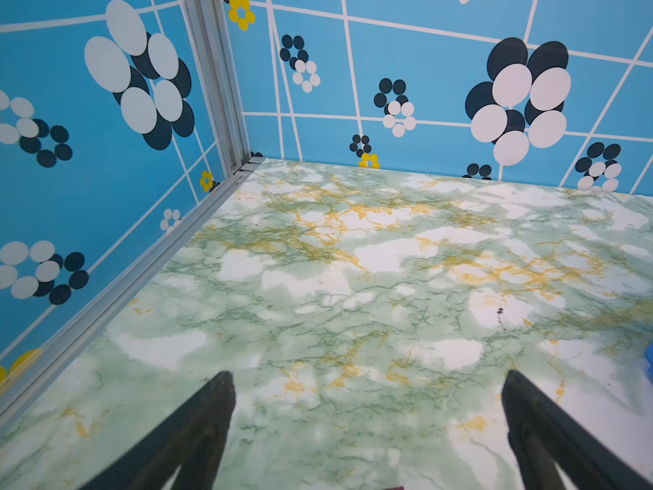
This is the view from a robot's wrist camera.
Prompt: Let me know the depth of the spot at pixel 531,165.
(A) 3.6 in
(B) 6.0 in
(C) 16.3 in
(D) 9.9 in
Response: (C)

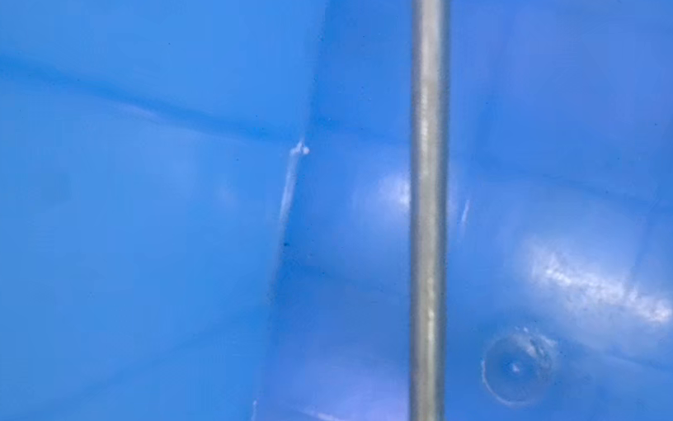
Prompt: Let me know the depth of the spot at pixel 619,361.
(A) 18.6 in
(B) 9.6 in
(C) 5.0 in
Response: (C)

